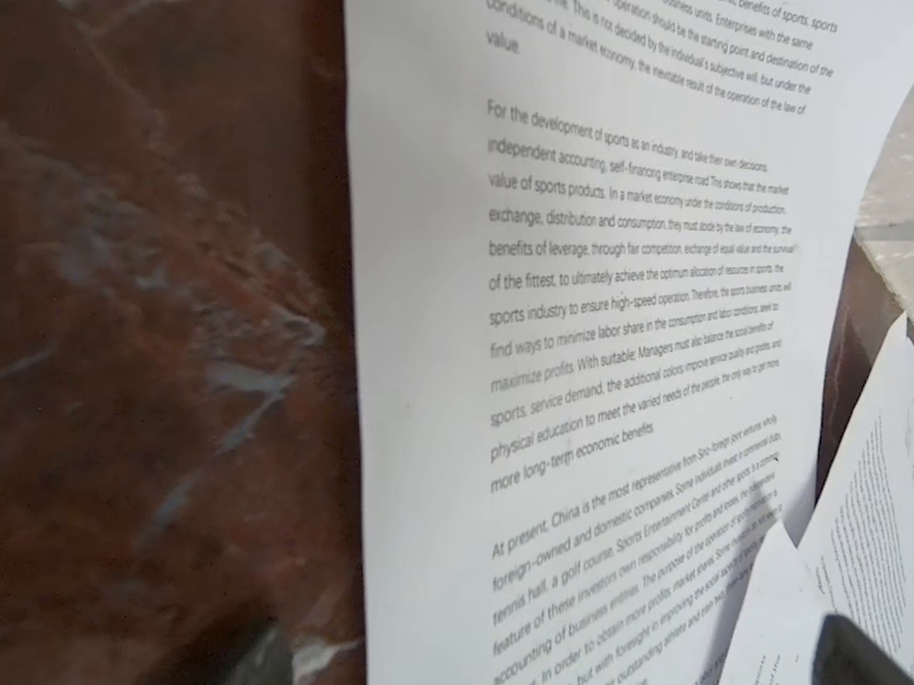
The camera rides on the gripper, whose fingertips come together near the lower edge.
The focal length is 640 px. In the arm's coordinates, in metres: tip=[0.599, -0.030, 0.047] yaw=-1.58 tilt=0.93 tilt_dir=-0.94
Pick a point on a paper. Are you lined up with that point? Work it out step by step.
Paper: at (636, 46)
Going straight down, the gripper lands at: (420, 595)
Offset right in the image ~ 0.062 m
Offset up in the image ~ 0.111 m
Image right, in the arm's axes = (cos(yaw), sin(yaw)) = (cos(-1.58), sin(-1.58)) = (-0.009, -1.000)
Image up, in the arm's axes = (-sin(yaw), cos(yaw)) = (1.000, -0.009)
Move = offset right * image right + offset up * image up = 0.062 * (-0.009, -1.000) + 0.111 * (1.000, -0.009) = (0.110, -0.063) m
New position = tip + move = (0.599, -0.030) + (0.110, -0.063) = (0.709, -0.093) m
Length of the move = sqrt(0.110**2 + (-0.063)**2) = 0.127 m
Lined up (within 0.02 m)? 0.127 >= 0.02, so no
